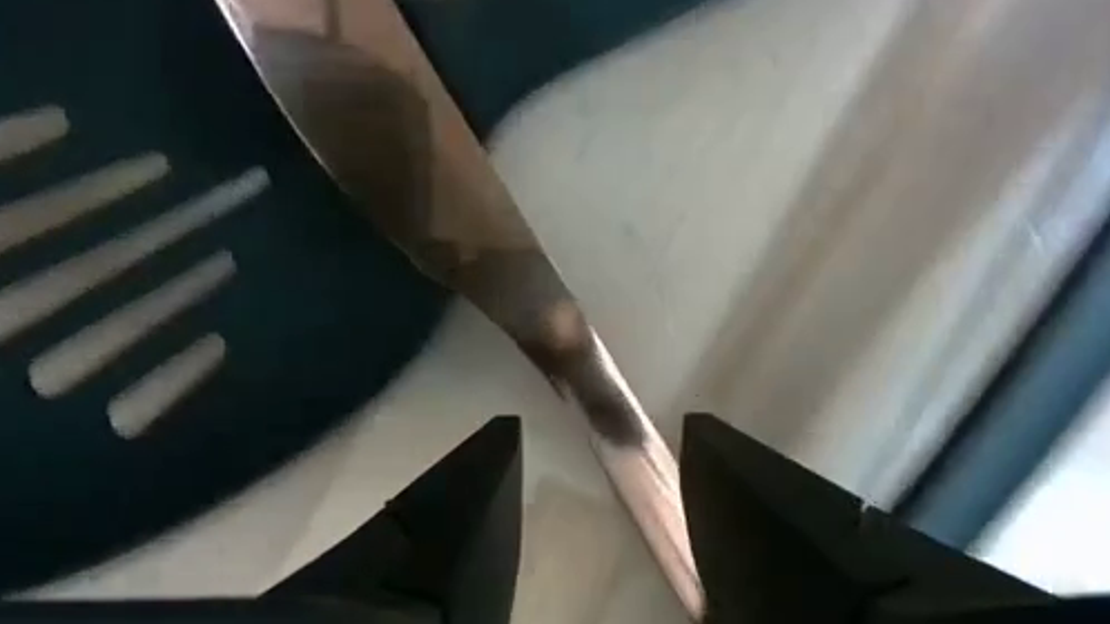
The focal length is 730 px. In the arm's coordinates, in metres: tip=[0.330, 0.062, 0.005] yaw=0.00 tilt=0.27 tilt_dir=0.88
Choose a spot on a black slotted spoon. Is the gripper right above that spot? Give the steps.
Black slotted spoon: pixel (52, 268)
Going straight down, the gripper lands at: (593, 428)
Gap right in the picture ≈ -0.079 m
Gap up in the picture ≈ 0.028 m
Picture right, in the arm's axes = (cos(yaw), sin(yaw)) = (cos(0.00), sin(0.00)) = (1.000, 0.000)
Picture up, in the arm's axes = (-sin(yaw), cos(yaw)) = (0.000, 1.000)
Move = gap right × picture right + gap up × picture up = -0.079 × (1.000, 0.000) + 0.028 × (0.000, 1.000) = (-0.079, 0.028) m
Target = tip + move = (0.330, 0.062) + (-0.079, 0.028) = (0.251, 0.090) m
Distance to move = √((-0.079)² + 0.028²) = 0.084 m
Lined up (within 0.02 m)? 0.084 ≥ 0.02, so no
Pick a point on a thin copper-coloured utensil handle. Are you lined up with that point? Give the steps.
Thin copper-coloured utensil handle: pixel (431, 215)
Going straight down, the gripper lands at: (593, 428)
Gap right in the picture ≈ -0.027 m
Gap up in the picture ≈ 0.036 m
Picture right, in the arm's axes = (cos(yaw), sin(yaw)) = (cos(0.00), sin(0.00)) = (1.000, 0.000)
Picture up, in the arm's axes = (-sin(yaw), cos(yaw)) = (0.000, 1.000)
Move = gap right × picture right + gap up × picture up = -0.027 × (1.000, 0.000) + 0.036 × (0.000, 1.000) = (-0.027, 0.036) m
Target = tip + move = (0.330, 0.062) + (-0.027, 0.036) = (0.303, 0.098) m
Distance to move = √((-0.027)² + 0.036²) = 0.045 m
Lined up (within 0.02 m)? 0.045 ≥ 0.02, so no
